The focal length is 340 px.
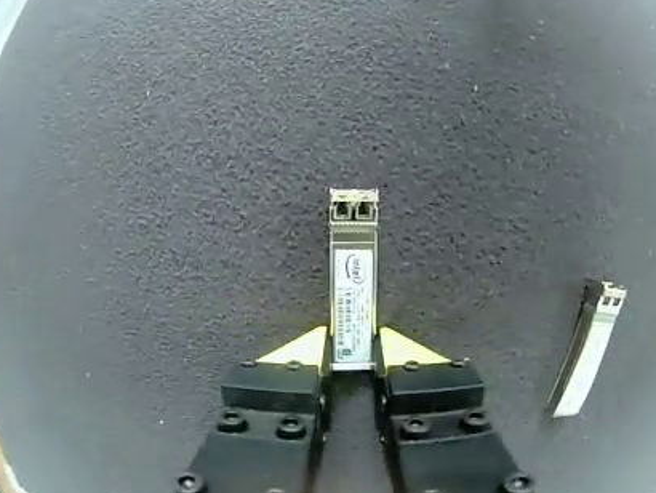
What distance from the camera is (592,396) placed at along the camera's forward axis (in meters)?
0.101

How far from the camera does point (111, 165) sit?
0.107m

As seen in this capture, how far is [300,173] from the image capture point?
10.3 cm

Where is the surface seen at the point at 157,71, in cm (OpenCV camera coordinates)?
(-6.7, -6.4, 10.4)

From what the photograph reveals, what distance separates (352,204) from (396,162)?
1.9cm

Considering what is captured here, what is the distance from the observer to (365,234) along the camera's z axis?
3.92 inches

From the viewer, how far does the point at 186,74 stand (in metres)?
0.103

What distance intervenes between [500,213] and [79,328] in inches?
6.70

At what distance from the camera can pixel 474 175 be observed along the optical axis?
0.325 ft

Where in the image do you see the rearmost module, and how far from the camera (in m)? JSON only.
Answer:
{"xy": [351, 277], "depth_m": 0.100}

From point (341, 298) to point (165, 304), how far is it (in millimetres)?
62

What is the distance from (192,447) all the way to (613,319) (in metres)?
0.171

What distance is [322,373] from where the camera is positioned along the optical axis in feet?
0.263

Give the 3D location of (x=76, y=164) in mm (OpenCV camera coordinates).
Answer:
(-106, -30, 108)

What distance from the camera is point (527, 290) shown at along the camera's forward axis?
0.329 ft
